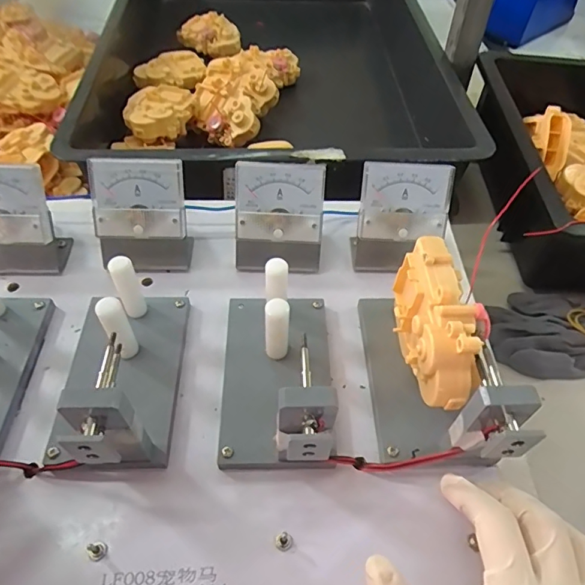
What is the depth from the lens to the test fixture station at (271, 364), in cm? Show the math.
Edge pixels: (280, 257), (264, 468)
Physical size across the line of sight ≈ 12.2 cm
Size in pixels = √((280 − 264)² + (468 − 257)²) = 212 px
Focal length ≈ 460 px
Distance = focal length × physical size / size in pixels = 460 × 12.2 / 212 = 26.5 cm
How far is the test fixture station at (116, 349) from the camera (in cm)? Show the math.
Edge pixels: (129, 258), (98, 467)
Physical size across the line of sight ≈ 12.0 cm
Size in pixels = √((129 − 98)² + (467 − 258)²) = 211 px
Distance = focal length × physical size / size in pixels = 460 × 12.0 / 211 = 26.2 cm
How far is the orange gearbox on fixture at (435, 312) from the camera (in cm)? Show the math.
Edge pixels: (406, 253), (470, 395)
Physical size across the line of sight ≈ 9.1 cm
Size in pixels = √((470 − 406)² + (395 − 253)²) = 156 px
Distance = focal length × physical size / size in pixels = 460 × 9.1 / 156 = 26.8 cm
